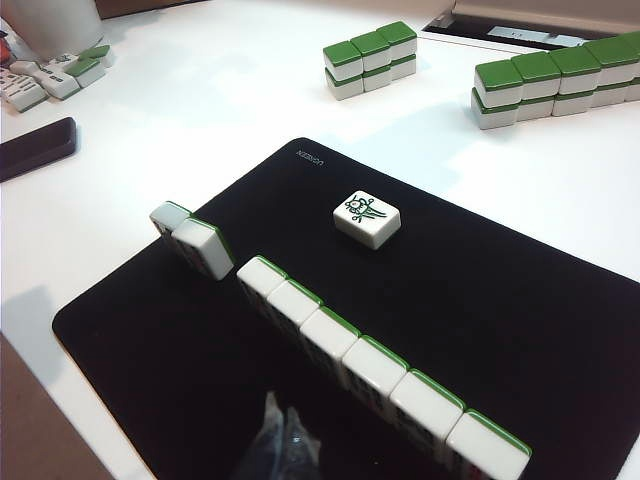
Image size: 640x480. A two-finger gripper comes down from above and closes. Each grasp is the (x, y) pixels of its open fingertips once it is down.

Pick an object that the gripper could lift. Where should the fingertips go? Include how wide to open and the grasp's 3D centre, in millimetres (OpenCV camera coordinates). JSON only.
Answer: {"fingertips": [[319, 221], [418, 238]], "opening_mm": 84, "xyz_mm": [33, -7, 364]}

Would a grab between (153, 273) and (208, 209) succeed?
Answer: Yes

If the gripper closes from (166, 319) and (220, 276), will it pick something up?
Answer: No

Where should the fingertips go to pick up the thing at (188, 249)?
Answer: [[171, 281], [221, 219]]

